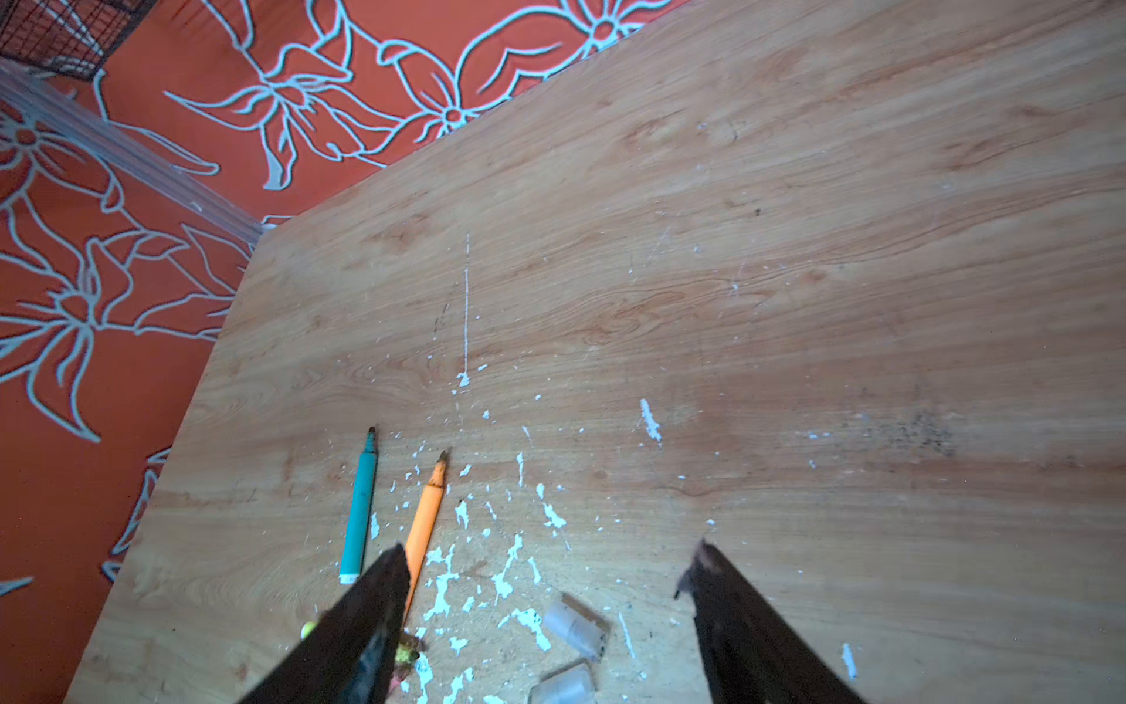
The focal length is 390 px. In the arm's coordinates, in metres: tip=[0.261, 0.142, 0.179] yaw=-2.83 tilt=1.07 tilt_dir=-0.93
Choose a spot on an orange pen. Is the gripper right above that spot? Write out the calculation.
Orange pen: pixel (436, 487)
Spot straight below the gripper: (693, 570)
Error right in the image: about -0.187 m
Error up in the image: about 0.057 m
Image right, in the arm's axes = (cos(yaw), sin(yaw)) = (cos(-2.83), sin(-2.83)) = (-0.952, -0.307)
Image up, in the arm's axes = (-sin(yaw), cos(yaw)) = (0.307, -0.952)
Move = error right * image right + error up * image up = -0.187 * (-0.952, -0.307) + 0.057 * (0.307, -0.952) = (0.196, 0.003) m
Target = tip + move = (0.261, 0.142) + (0.196, 0.003) = (0.457, 0.145) m
Distance to move = sqrt(0.196^2 + 0.003^2) = 0.196 m
Lined up (within 0.02 m)? 0.196 >= 0.02, so no
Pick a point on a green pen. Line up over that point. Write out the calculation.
Green pen: pixel (365, 467)
Spot straight below the gripper: (693, 570)
Error right in the image: about -0.275 m
Error up in the image: about 0.081 m
Image right, in the arm's axes = (cos(yaw), sin(yaw)) = (cos(-2.83), sin(-2.83)) = (-0.952, -0.307)
Image up, in the arm's axes = (-sin(yaw), cos(yaw)) = (0.307, -0.952)
Move = error right * image right + error up * image up = -0.275 * (-0.952, -0.307) + 0.081 * (0.307, -0.952) = (0.287, 0.007) m
Target = tip + move = (0.261, 0.142) + (0.287, 0.007) = (0.548, 0.149) m
Distance to move = sqrt(0.287^2 + 0.007^2) = 0.287 m
Lined up before moving (within 0.02 m)? 0.287 >= 0.02, so no
